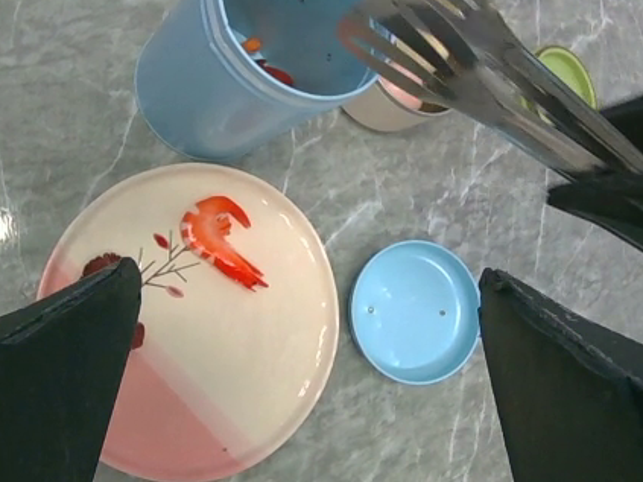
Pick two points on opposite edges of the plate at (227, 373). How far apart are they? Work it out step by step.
Actual size ≈ 20.9 cm
Edges: (143, 174), (254, 462)
Size in the image = √((254 − 143)² + (462 − 174)²) = 309 px
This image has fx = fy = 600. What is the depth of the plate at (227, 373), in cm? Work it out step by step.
Distance = focal length × actual size ÷ size in the image = 600 × 20.9 ÷ 309 = 40.6 cm
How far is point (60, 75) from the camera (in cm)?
38.3
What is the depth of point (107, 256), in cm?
37.5
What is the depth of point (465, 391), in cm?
52.9
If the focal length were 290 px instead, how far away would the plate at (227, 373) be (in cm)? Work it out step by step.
Distance = focal length × actual size ÷ size in the image = 290 × 20.9 ÷ 309 = 19.6 cm
